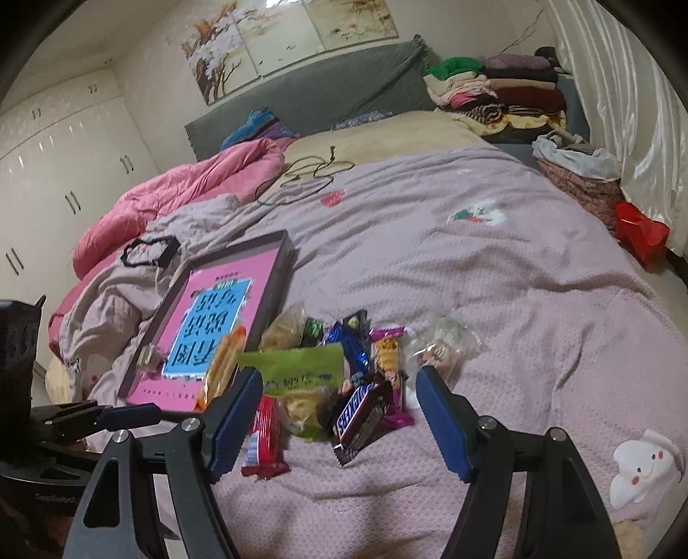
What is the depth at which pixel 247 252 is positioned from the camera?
1.432 ft

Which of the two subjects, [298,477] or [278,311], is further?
[278,311]

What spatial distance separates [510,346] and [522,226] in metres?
0.180

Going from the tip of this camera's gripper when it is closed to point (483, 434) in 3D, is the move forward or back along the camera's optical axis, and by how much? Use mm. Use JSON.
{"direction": "back", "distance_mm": 63}

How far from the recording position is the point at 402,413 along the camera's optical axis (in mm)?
181

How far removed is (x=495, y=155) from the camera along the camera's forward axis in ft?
1.700

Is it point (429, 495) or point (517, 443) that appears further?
point (429, 495)

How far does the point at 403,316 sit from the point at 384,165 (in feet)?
1.677

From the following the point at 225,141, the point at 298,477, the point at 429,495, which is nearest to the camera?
the point at 429,495

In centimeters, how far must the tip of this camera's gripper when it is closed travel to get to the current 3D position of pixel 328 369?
6.0

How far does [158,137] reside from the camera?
1.927 meters

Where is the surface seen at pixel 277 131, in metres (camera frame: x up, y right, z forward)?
(1.332, -0.503, 1.723)

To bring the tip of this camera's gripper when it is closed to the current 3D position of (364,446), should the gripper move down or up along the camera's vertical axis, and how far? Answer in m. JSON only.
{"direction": "down", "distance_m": 0.075}

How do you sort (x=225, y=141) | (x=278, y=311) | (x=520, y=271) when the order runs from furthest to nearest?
(x=225, y=141) → (x=278, y=311) → (x=520, y=271)

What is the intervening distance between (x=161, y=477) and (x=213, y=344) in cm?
18.7

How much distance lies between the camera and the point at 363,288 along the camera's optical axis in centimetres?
28.8

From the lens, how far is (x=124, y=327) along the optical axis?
0.400 m

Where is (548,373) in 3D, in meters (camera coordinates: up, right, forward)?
(-0.060, 0.169, 0.160)

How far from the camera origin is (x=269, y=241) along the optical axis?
42.4cm

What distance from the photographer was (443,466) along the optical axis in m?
0.145

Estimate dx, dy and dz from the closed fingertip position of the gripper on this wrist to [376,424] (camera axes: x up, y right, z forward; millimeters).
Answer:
(-58, 26, 56)

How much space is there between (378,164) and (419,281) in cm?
56.3

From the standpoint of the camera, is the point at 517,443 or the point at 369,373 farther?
the point at 369,373

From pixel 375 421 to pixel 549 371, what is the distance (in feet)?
0.490

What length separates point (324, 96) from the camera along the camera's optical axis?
61.35 inches

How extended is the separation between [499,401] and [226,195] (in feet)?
2.629

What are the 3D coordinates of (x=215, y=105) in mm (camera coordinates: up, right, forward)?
(1834, -1183, 1761)
